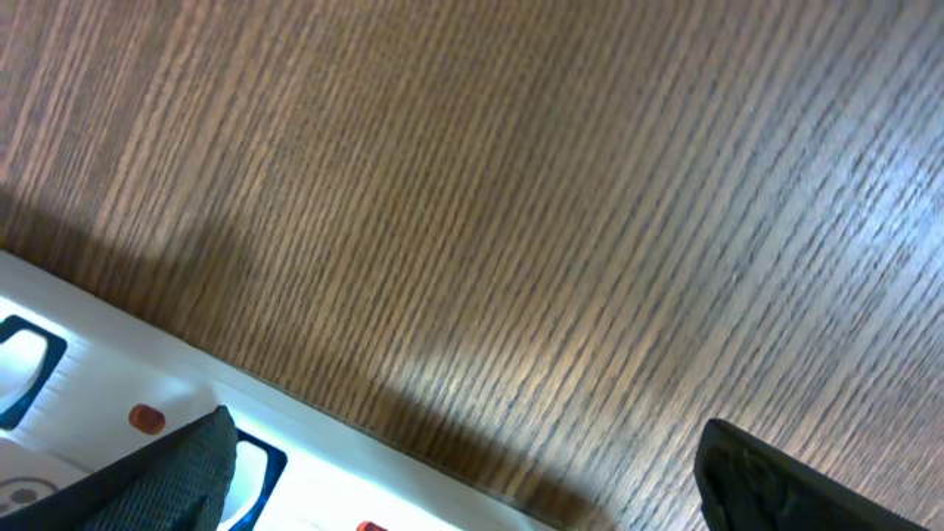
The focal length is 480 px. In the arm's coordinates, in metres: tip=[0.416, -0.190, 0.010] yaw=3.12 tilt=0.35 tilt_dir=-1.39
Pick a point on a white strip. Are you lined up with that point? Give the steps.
White strip: pixel (89, 375)
Going straight down, the gripper lands at: (473, 399)
Gap right in the picture ≈ -0.081 m
Gap up in the picture ≈ 0.010 m
Picture right, in the arm's axes = (cos(yaw), sin(yaw)) = (cos(3.12), sin(3.12)) = (-1.000, 0.022)
Picture up, in the arm's axes = (-sin(yaw), cos(yaw)) = (-0.022, -1.000)
Move = gap right × picture right + gap up × picture up = -0.081 × (-1.000, 0.022) + 0.010 × (-0.022, -1.000) = (0.081, -0.012) m
Target = tip + move = (0.416, -0.190) + (0.081, -0.012) = (0.497, -0.202) m
Distance to move = √(0.081² + (-0.012)²) = 0.082 m
Lined up (within 0.02 m)? 0.082 ≥ 0.02, so no
